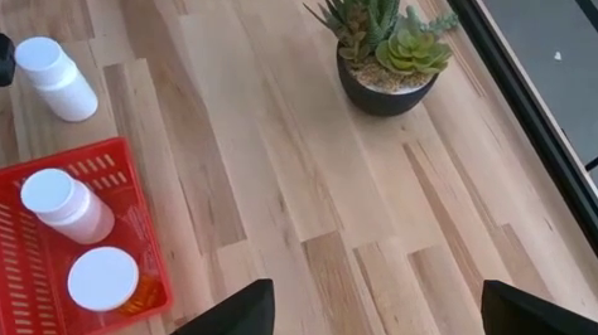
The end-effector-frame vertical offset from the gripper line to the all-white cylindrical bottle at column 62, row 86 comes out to 0.045 m up.
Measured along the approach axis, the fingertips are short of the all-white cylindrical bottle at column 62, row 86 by 0.285 m.
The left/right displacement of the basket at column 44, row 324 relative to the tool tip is 0.243 m to the left.
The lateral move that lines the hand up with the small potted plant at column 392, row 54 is 0.033 m to the right.
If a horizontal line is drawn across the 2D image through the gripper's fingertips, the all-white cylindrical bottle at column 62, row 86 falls above it.
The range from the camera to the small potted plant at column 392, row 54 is 0.373 m.
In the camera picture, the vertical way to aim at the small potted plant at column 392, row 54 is up.
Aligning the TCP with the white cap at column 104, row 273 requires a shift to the left.
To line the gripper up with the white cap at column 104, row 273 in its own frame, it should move 0.180 m to the left and 0.077 m down.
